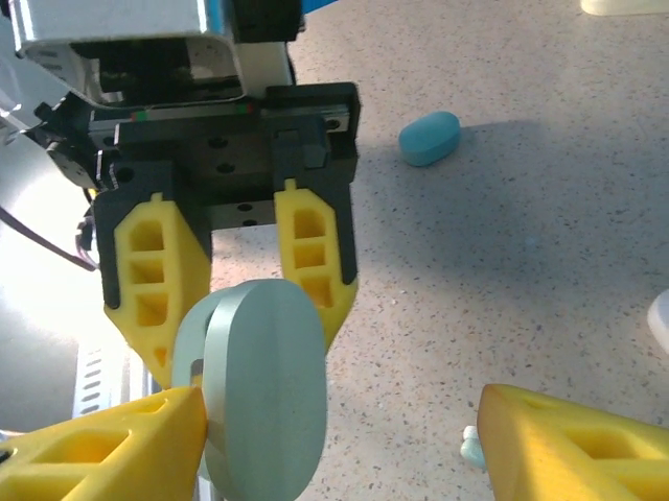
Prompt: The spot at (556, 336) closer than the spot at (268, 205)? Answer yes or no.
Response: No.

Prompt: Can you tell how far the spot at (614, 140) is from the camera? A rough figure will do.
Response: About 35 centimeters.

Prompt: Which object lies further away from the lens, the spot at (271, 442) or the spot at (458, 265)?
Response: The spot at (458, 265).

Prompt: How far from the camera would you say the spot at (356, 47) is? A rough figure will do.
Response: About 51 centimeters.

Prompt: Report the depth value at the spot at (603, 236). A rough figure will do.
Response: About 31 centimeters.

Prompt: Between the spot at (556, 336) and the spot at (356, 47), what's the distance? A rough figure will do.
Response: About 41 centimeters.

